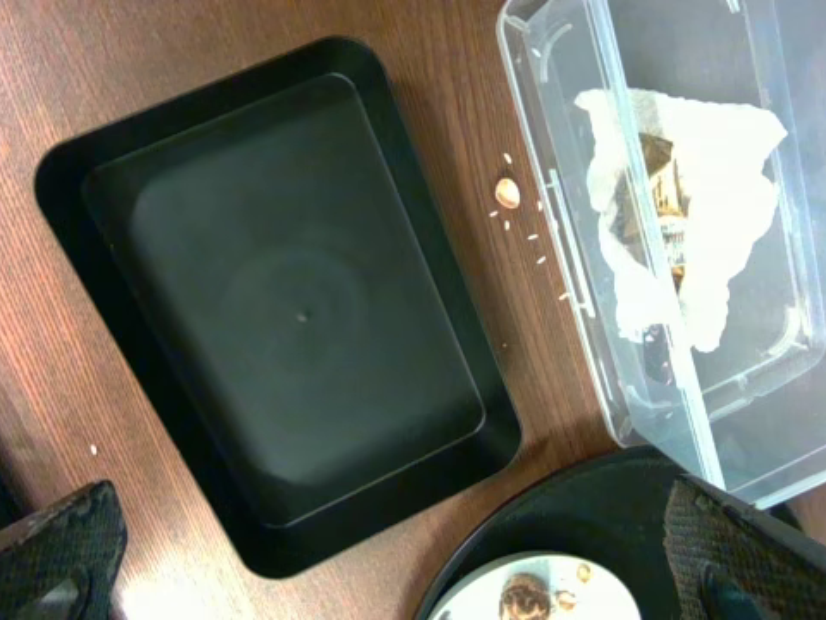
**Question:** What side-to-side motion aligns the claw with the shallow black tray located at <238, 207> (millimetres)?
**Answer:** 95 millimeters to the left

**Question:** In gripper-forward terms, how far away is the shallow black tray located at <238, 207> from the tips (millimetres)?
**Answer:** 252 millimeters

